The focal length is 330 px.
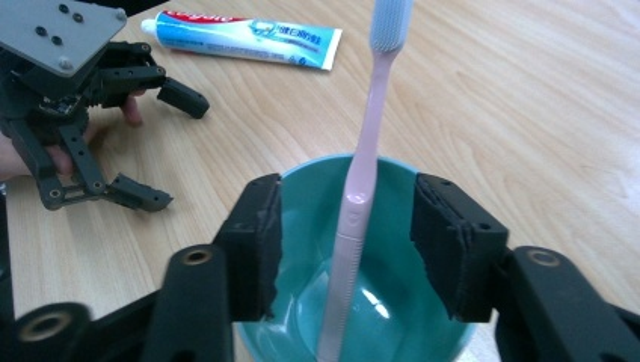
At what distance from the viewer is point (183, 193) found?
0.258 meters

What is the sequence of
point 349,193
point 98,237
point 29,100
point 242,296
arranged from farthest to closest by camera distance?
1. point 98,237
2. point 29,100
3. point 349,193
4. point 242,296

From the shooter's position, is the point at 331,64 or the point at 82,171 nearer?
the point at 82,171

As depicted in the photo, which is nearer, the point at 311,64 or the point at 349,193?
the point at 349,193

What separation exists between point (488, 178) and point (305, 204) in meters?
0.156

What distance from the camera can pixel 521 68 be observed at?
0.291m

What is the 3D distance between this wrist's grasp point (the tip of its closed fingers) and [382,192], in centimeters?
3.9

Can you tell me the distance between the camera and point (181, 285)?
2.40 inches

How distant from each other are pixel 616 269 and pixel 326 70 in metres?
0.263

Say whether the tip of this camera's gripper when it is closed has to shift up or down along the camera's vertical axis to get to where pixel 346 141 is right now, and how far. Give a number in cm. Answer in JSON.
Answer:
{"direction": "up", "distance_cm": 4.1}

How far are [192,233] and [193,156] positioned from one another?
0.072 meters

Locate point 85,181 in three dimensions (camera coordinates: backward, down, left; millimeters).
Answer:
(-209, 0, 150)

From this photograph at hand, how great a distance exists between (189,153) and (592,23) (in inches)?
15.57

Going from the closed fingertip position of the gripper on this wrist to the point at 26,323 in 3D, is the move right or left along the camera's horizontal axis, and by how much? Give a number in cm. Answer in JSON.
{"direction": "left", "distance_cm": 5.9}

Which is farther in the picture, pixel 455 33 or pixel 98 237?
pixel 455 33

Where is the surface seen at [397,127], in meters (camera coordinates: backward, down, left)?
(-0.269, -0.045, -0.065)

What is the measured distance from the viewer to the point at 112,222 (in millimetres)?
250

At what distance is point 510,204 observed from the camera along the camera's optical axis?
22.4 cm

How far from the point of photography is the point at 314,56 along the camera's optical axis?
1.018 feet

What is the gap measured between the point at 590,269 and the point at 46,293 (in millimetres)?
356

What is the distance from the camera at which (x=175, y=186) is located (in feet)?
0.862

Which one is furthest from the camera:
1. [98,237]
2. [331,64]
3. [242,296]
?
[331,64]

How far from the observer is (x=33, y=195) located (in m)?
0.272

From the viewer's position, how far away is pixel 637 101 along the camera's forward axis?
10.17 inches

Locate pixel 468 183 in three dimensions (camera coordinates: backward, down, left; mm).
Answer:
(-235, 1, -108)

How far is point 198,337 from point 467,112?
0.274 meters

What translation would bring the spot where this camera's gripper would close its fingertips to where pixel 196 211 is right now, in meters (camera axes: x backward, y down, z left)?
(-0.135, 0.015, 0.101)
